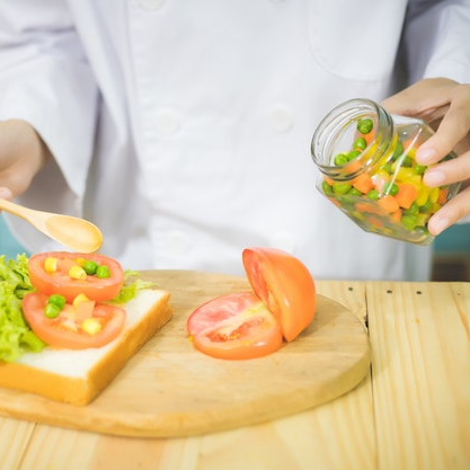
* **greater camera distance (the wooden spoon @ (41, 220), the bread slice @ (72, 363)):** The wooden spoon
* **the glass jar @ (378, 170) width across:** 76 mm
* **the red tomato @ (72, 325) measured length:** 60 mm
